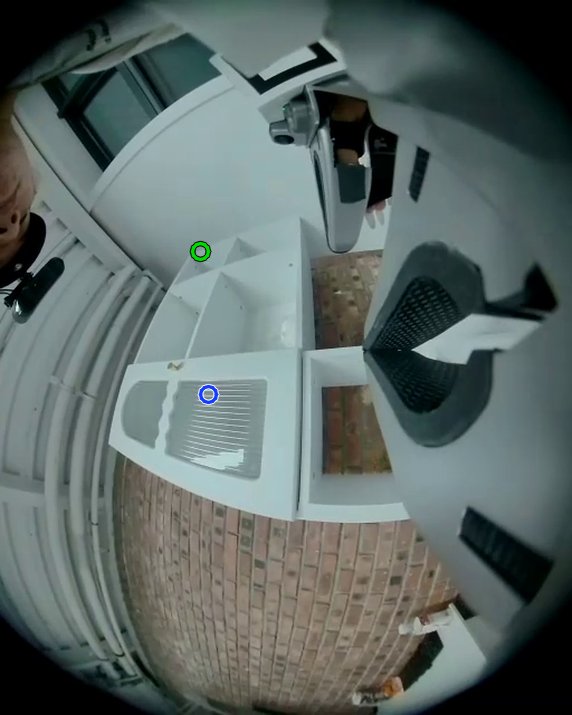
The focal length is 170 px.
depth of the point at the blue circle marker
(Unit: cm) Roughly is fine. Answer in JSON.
{"value_cm": 34}
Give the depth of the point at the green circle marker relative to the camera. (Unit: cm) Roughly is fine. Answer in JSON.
{"value_cm": 78}
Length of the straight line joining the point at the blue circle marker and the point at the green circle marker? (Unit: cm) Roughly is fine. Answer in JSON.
{"value_cm": 84}
